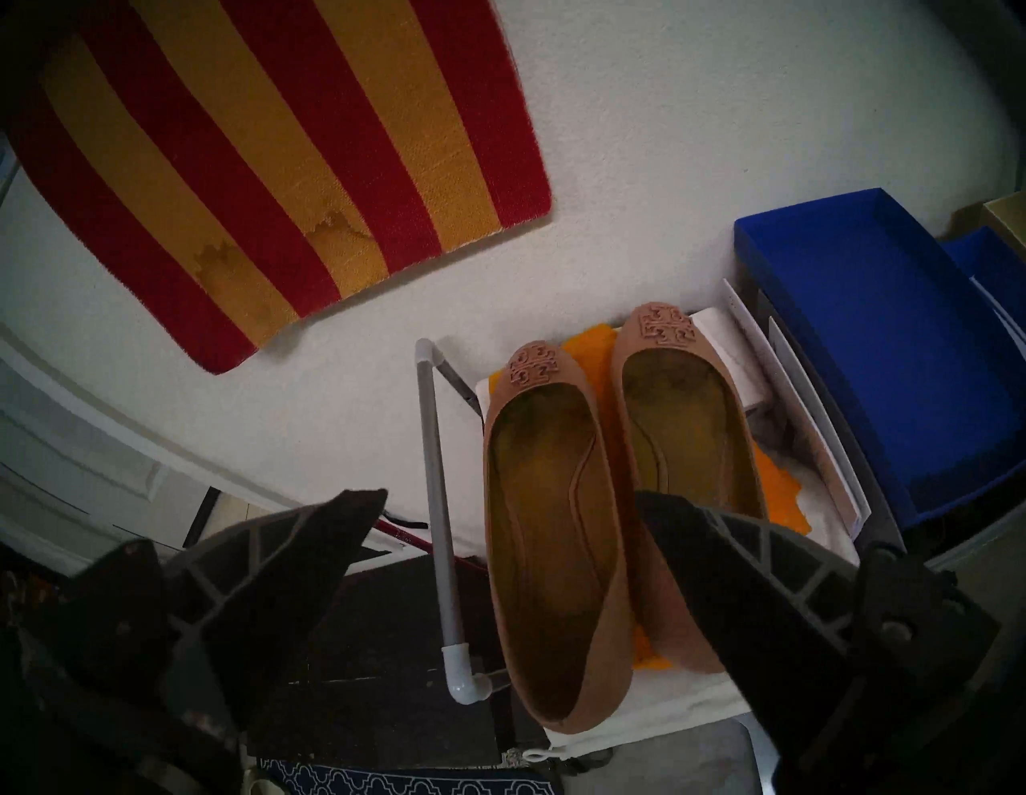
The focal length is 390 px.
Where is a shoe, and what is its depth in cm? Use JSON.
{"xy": [557, 570], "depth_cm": 23.2}
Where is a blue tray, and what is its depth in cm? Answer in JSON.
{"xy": [878, 337], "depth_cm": 27.3}
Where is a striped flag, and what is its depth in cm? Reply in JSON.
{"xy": [251, 158], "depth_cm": 23.7}
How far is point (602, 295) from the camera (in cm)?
40.5
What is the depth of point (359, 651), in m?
1.077
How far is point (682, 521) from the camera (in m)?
0.090
